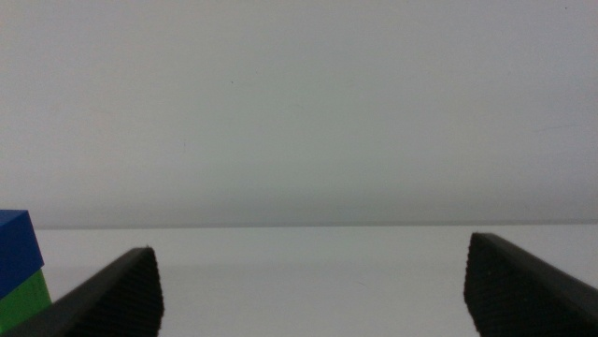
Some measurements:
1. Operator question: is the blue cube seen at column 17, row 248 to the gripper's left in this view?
yep
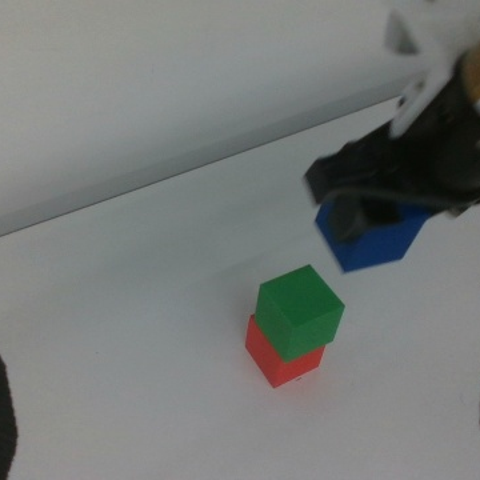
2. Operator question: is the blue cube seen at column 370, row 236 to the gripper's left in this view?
nope
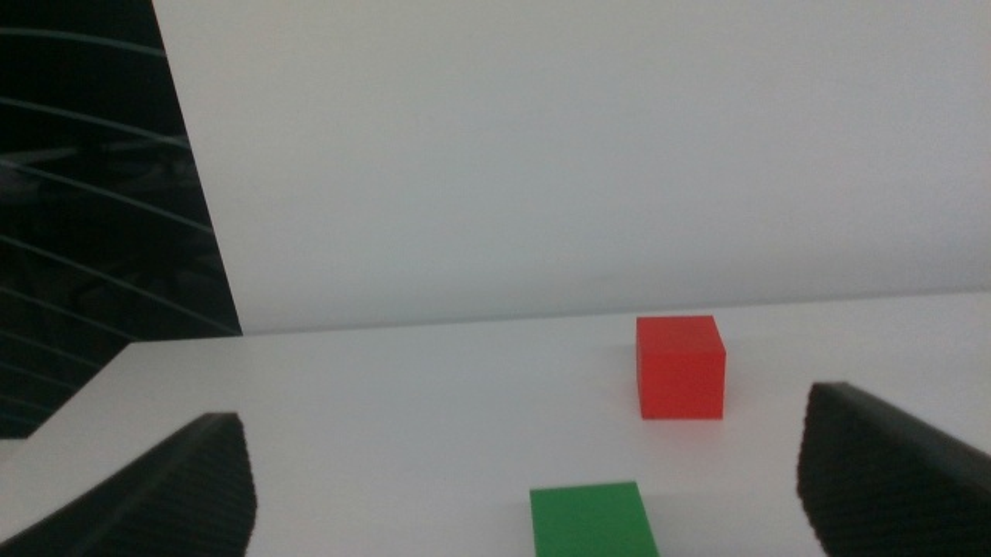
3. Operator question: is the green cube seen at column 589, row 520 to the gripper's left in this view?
nope
